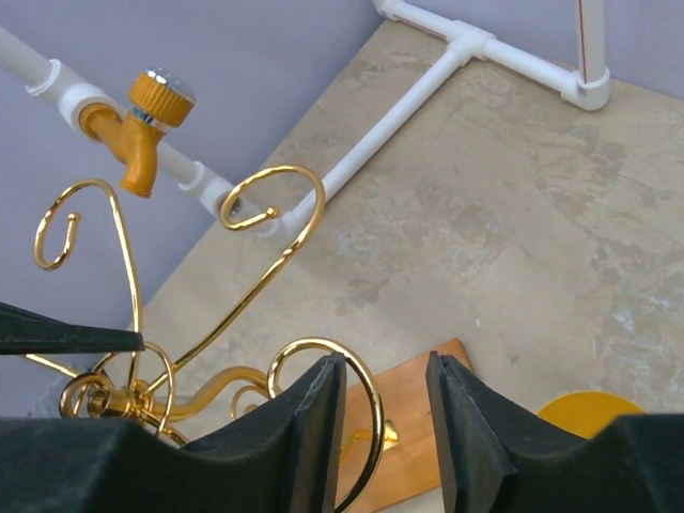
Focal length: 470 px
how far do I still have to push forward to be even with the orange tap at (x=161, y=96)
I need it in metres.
About 0.210 metres.
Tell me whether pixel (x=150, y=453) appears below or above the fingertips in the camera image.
In the camera image, pixel (x=150, y=453) is below the fingertips.
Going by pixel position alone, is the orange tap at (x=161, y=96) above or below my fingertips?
The orange tap at (x=161, y=96) appears above the fingertips in the frame.
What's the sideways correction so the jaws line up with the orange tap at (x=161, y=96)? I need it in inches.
It's 6.1 inches to the left.
